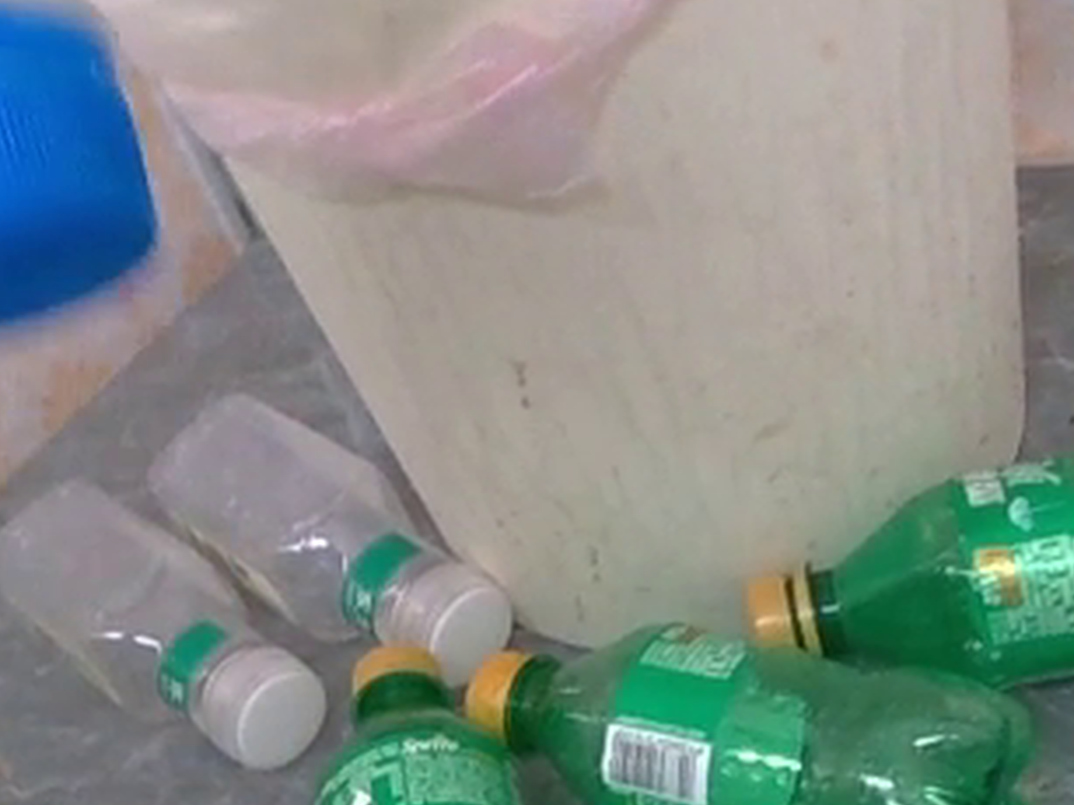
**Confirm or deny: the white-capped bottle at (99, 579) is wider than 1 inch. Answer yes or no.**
yes

